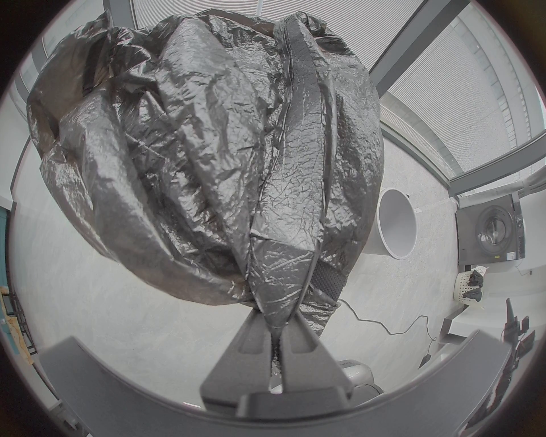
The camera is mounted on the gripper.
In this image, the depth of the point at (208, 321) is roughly 432 millimetres.
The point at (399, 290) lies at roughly 592 millimetres from the camera.
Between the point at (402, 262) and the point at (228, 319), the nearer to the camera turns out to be the point at (228, 319).
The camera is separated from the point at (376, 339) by 519 millimetres.
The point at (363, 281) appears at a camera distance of 559 millimetres.
